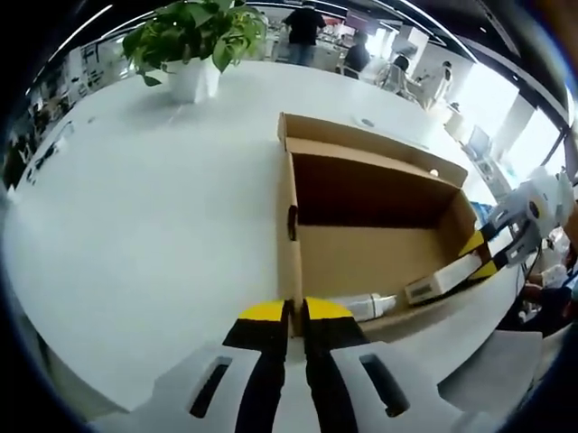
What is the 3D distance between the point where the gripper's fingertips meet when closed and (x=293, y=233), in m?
0.038

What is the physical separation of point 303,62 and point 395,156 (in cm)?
258.4

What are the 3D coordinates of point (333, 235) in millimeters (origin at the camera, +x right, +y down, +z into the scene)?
(47, 26, 232)

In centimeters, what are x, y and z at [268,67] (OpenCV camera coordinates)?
(-12.0, -65.0, 65.0)

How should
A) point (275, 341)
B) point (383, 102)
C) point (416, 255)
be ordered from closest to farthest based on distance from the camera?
point (275, 341)
point (416, 255)
point (383, 102)

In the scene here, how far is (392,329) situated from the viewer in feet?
0.579

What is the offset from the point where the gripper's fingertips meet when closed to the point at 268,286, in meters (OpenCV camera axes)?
(-0.026, 0.024, 0.063)

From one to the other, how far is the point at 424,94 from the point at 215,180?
382.7 cm

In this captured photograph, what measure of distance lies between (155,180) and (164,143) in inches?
3.87

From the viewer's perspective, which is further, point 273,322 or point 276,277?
point 276,277

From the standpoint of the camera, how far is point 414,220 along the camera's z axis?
0.270m

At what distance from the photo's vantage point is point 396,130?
48.8 cm

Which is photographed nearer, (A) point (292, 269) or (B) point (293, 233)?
(A) point (292, 269)

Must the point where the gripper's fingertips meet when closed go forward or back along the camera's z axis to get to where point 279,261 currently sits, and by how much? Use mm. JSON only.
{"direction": "forward", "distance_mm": 80}

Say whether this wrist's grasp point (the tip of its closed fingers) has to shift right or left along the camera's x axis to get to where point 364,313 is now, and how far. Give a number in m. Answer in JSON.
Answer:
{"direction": "right", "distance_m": 0.068}

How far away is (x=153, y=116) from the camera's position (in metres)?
0.323

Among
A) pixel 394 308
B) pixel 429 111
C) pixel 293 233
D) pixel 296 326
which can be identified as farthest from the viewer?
pixel 429 111

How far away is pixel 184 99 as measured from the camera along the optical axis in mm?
362

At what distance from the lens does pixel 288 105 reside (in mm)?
421

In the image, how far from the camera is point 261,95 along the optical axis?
43.9cm

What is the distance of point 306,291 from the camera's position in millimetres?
187

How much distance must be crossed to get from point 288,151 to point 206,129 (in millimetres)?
247

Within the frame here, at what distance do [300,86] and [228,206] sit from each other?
1.743 ft

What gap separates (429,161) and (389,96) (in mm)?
740

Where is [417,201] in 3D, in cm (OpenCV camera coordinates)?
(17.6, -1.9, 23.5)

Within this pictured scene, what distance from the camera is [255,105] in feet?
1.304

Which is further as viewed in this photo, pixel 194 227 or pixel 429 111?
pixel 429 111
